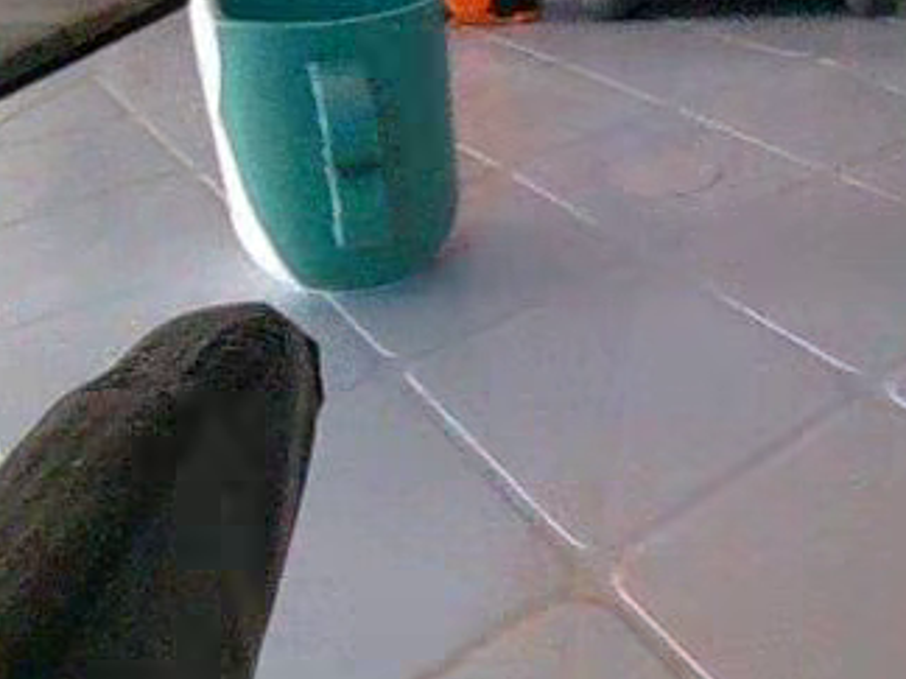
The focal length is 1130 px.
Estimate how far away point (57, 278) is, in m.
0.391
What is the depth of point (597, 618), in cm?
23.7
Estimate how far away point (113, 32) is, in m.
0.773
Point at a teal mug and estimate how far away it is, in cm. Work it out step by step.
Location: (322, 65)
Endpoints: (214, 134), (448, 116)
Size in pixels = sqrt((448 - 214)^2 + (134 - 116)^2) = 235 px
Physical size: about 7.0 cm
Depth = focal length * physical size / size in pixels = 1130 * 7.0 / 235 = 33.7 cm
